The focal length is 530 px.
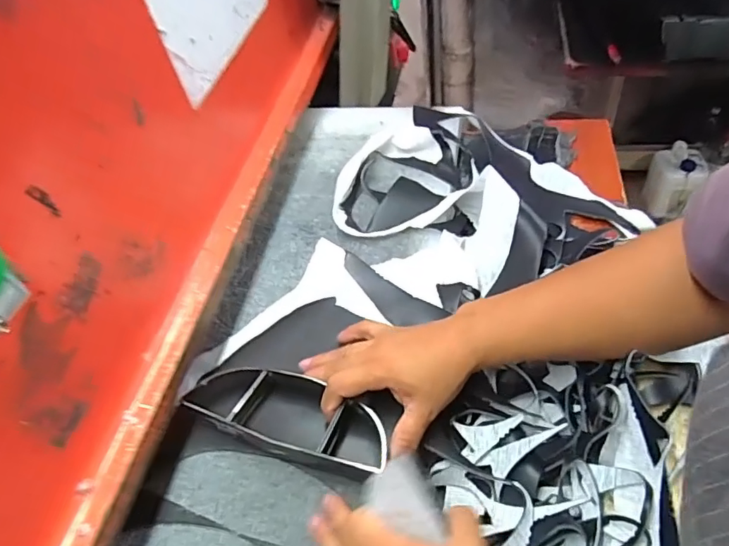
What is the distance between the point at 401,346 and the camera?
43.2 cm

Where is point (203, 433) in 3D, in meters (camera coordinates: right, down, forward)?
(-0.140, 0.142, 0.473)

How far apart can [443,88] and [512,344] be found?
177.5 cm

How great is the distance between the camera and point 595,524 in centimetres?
36.8

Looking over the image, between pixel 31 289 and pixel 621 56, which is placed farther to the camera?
pixel 621 56

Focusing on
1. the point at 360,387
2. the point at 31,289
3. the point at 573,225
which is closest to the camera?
the point at 31,289

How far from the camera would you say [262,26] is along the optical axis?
2.400 ft

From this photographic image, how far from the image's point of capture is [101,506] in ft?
1.210

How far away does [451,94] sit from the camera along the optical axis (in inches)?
79.82

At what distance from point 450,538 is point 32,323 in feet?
0.953

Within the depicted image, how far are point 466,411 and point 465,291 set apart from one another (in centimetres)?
12.7

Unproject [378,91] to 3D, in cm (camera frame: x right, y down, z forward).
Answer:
(3.1, -33.8, 101.3)

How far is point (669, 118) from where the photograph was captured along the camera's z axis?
1892 millimetres

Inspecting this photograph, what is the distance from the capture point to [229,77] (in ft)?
2.354

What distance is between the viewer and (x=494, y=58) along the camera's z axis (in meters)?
2.038

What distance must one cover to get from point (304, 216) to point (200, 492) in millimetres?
342

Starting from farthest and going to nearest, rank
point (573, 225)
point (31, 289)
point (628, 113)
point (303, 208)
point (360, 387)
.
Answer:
point (628, 113), point (303, 208), point (573, 225), point (360, 387), point (31, 289)

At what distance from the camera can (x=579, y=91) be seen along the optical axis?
6.647 ft

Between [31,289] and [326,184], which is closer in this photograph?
[31,289]

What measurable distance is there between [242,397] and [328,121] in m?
0.482

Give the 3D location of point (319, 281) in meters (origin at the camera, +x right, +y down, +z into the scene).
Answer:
(-0.045, 0.010, 0.567)

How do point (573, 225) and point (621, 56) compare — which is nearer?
point (573, 225)

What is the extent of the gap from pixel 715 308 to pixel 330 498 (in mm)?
321
